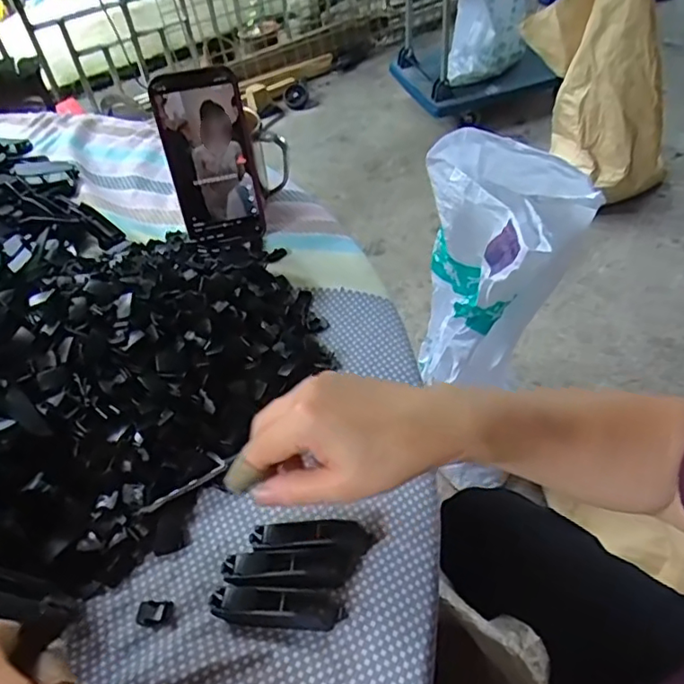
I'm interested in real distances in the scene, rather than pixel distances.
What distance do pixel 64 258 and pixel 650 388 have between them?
1.356m

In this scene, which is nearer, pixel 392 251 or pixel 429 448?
pixel 429 448

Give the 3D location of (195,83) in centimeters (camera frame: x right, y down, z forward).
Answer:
(-12.8, -22.5, 50.6)

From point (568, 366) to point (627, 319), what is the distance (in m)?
0.273

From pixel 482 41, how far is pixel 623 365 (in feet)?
4.661

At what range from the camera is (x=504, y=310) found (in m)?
1.021

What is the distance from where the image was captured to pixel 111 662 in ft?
1.073

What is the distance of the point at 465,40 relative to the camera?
2266mm

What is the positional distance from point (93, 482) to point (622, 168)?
5.953 feet

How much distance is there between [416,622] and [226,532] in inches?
5.17

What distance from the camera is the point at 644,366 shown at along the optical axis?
1.457 meters

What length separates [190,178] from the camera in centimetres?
54.8

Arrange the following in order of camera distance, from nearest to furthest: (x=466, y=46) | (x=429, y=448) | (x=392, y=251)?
(x=429, y=448)
(x=392, y=251)
(x=466, y=46)

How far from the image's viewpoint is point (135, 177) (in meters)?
0.688

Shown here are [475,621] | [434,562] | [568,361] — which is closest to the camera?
[434,562]

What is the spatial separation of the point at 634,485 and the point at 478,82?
2.295 meters

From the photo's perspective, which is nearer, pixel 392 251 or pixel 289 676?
pixel 289 676

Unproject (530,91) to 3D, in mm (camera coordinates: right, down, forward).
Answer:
(760, -1014, 2349)

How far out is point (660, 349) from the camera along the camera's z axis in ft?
4.863

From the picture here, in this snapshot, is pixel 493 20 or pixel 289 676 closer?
pixel 289 676

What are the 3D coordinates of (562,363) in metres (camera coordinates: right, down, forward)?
(0.554, 0.053, 1.463)

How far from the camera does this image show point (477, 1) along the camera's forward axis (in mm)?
2078

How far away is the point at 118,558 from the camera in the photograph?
0.359 meters
